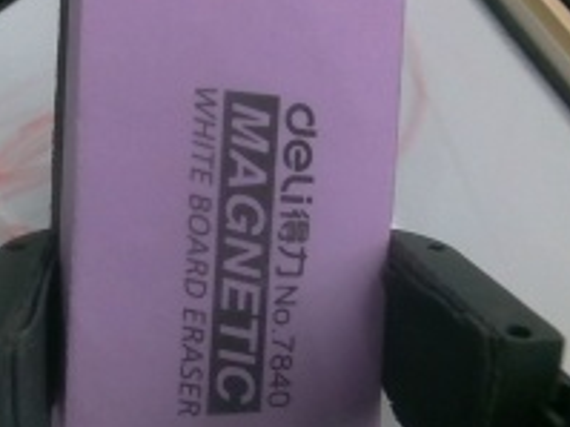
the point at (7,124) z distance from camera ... 14.1 cm.
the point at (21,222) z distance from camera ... 13.6 cm.
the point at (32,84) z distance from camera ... 14.3 cm.
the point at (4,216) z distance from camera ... 13.6 cm.
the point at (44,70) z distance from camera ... 14.4 cm.
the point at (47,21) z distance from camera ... 14.6 cm.
